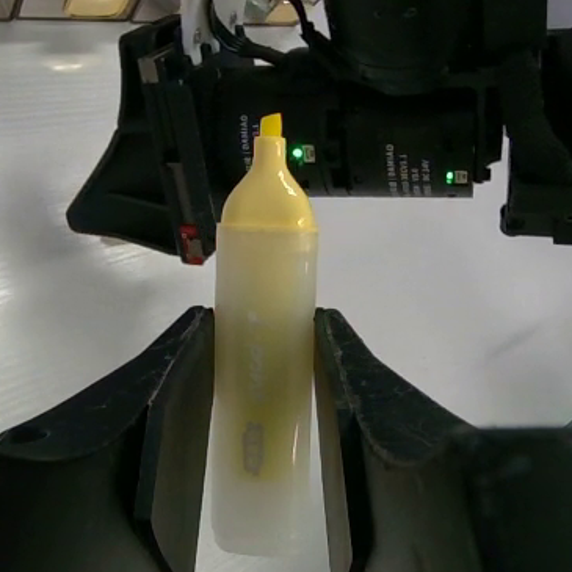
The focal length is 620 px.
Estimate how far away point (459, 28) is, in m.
0.190
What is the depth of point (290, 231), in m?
0.139
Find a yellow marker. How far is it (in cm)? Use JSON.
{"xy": [268, 232], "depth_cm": 13.9}
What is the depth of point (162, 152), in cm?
25.5
